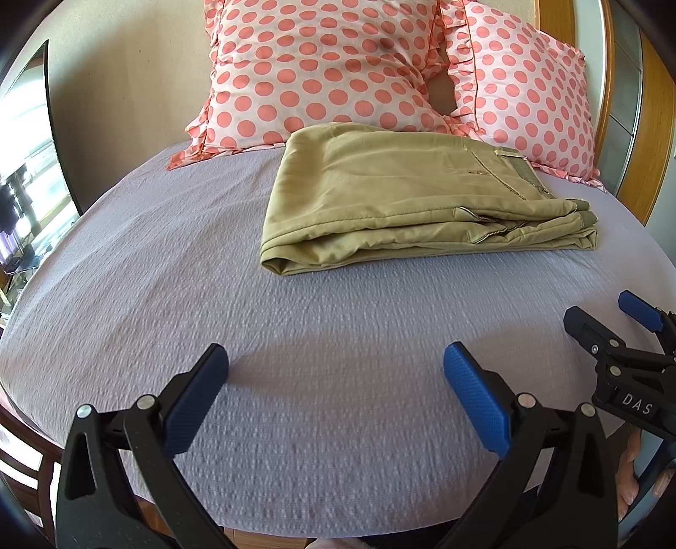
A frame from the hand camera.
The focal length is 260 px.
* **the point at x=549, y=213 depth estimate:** 15.5 cm
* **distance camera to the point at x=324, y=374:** 10.9 cm
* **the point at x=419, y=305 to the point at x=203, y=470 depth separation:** 6.3 cm
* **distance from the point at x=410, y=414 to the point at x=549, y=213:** 18.9 cm
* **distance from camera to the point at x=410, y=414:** 9.5 cm
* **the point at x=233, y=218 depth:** 19.5 cm
